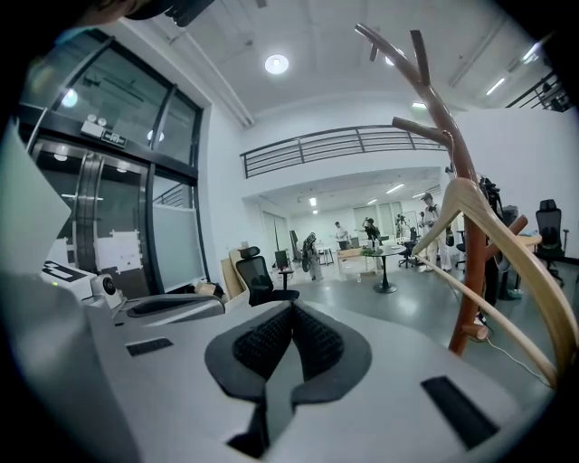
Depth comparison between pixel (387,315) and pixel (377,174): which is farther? pixel (377,174)
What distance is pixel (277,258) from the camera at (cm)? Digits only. 518
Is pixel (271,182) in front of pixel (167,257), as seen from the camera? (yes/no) no
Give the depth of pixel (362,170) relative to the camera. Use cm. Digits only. 317
